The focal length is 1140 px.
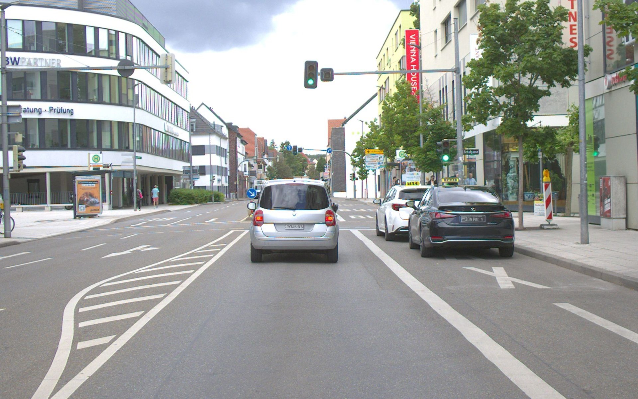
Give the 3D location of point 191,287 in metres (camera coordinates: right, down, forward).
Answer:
(-1.75, 1.27, 15.84)

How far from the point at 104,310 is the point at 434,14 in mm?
67260

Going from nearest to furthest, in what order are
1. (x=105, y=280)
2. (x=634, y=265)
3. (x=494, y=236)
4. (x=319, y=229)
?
(x=105, y=280), (x=634, y=265), (x=319, y=229), (x=494, y=236)

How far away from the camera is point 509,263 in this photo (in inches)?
837

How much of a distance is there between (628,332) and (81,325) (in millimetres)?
5562

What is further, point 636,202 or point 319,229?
point 636,202

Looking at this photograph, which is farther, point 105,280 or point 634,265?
point 634,265

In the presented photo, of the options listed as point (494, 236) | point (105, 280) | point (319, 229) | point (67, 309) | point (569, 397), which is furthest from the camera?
point (494, 236)

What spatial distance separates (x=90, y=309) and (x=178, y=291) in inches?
88.2

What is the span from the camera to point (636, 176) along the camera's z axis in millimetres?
29426

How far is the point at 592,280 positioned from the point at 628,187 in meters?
12.2

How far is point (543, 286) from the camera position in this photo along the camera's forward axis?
16619 mm

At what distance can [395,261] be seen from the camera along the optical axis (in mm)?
21696

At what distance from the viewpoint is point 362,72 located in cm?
4325

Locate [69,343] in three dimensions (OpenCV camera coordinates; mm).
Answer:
(-2243, 1332, 10340)

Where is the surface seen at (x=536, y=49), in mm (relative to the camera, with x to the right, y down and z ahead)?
(5890, -3895, 30500)

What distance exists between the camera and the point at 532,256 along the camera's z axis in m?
23.1

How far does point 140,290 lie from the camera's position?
15.3m

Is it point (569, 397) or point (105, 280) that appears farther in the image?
point (105, 280)

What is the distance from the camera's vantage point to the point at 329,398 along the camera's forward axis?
25.7 ft

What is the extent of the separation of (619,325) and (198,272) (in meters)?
8.21

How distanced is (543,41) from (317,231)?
12771 mm

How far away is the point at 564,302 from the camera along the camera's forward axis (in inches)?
570
